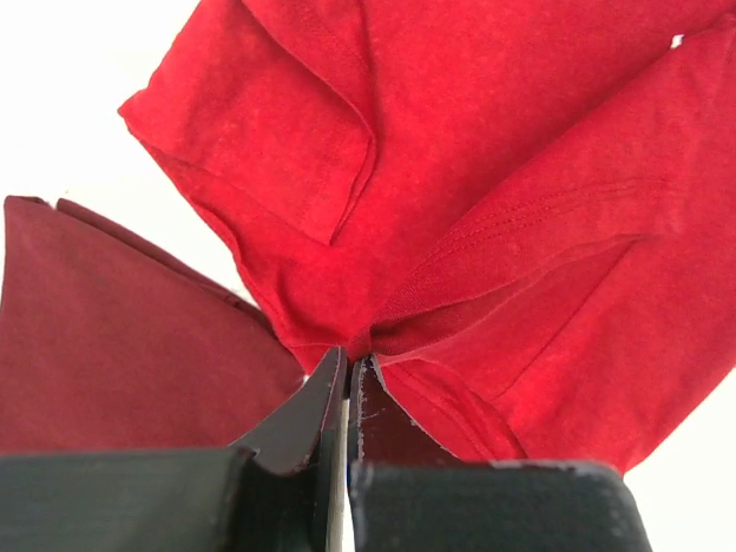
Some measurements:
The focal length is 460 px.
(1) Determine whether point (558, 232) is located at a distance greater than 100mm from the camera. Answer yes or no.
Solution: Yes
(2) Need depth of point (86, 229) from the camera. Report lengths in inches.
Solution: 11.6
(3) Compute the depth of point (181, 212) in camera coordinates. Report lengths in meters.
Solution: 0.298
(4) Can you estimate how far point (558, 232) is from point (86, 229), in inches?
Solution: 11.0
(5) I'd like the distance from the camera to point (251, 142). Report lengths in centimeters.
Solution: 27.2
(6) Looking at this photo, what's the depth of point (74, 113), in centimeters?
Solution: 30.2
